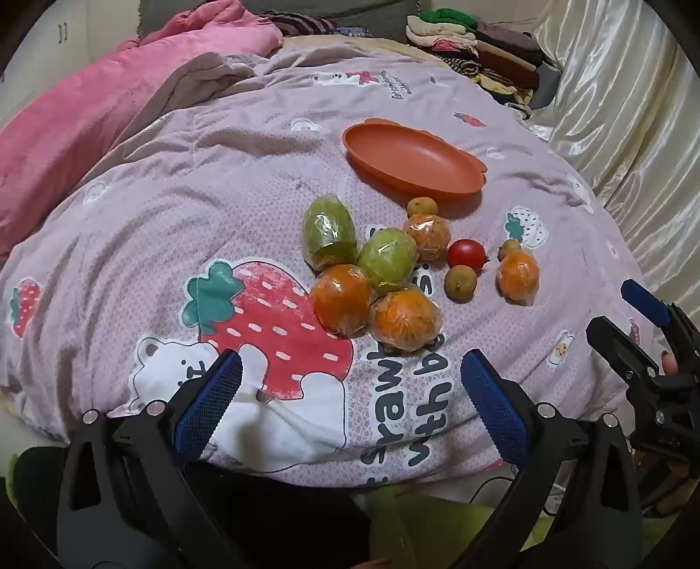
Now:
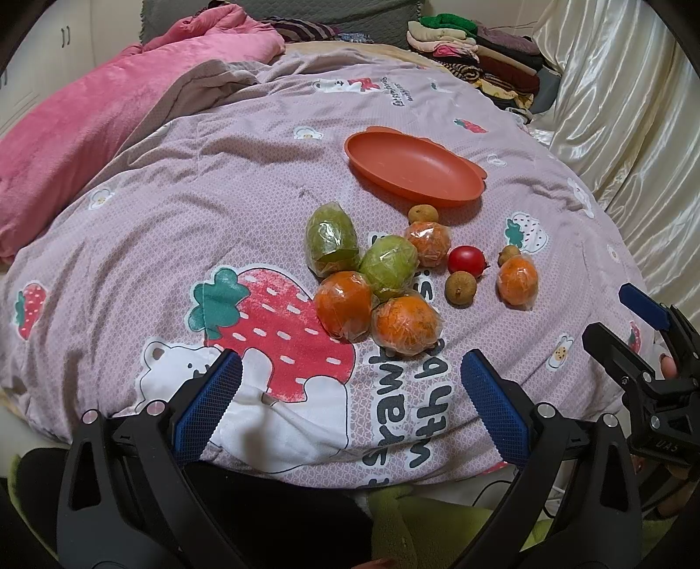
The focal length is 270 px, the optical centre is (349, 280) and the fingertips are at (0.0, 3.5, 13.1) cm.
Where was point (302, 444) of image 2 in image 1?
[299, 443]
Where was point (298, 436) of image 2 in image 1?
[294, 434]
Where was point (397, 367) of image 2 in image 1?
[395, 363]
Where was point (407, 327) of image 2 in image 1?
[406, 322]
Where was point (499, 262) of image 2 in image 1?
[499, 257]
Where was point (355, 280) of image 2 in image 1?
[353, 273]
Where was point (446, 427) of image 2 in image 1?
[445, 425]
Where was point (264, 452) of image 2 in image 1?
[260, 451]
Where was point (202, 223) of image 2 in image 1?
[196, 217]
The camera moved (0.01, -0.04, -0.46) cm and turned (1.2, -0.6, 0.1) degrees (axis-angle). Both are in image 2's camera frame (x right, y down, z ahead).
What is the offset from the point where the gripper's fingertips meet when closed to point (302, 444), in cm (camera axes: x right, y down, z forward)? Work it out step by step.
Match in image 1: (299, 443)
Lens distortion: too large to triangulate
Depth by eye ≈ 12.3 cm
Right of the camera ≈ -2.5 cm
Down from the camera ≈ 8.8 cm
Offset = (right, down, depth) − fingertips = (-2.5, 8.8, 12.3) − (0.0, 3.5, 13.1) = (-2.5, 5.3, -0.8) cm
Between the fingers? no
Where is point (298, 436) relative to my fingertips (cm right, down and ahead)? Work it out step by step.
Match in image 1: (294, 434)
Lens distortion: too large to triangulate
Depth by eye ≈ 12.3 cm
Right of the camera ≈ -2.7 cm
Down from the camera ≈ 8.2 cm
Offset = (right, down, depth) − fingertips = (-2.7, 8.2, 12.3) − (0.0, 3.5, 13.1) = (-2.7, 4.7, -0.8) cm
Between the fingers? no
